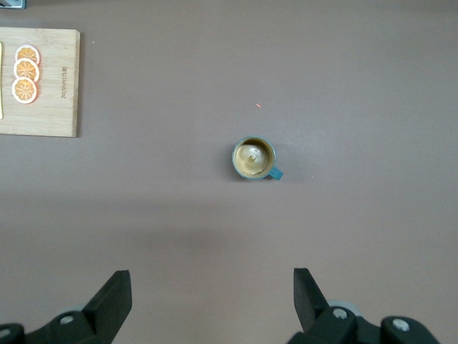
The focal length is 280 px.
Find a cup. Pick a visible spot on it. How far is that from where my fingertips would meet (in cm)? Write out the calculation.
Where the fingertips would meet: pixel (212, 274), depth ≈ 16.4 cm
Cup: pixel (253, 153), depth ≈ 60.9 cm
Ahead = object depth - fingertip depth = 60.9 - 16.4 = 44.5 cm
Right of the fingertips ≈ 6.1 cm
Down from the fingertips ≈ -10.2 cm
Straight-line distance = sqrt(ahead^2 + right^2 + down^2) = sqrt(44.5^2 + 6.1^2 + (-10.2)^2) = 46.1 cm
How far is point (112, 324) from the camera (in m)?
0.127
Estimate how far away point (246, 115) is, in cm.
60.8
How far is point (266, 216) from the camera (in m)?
0.612
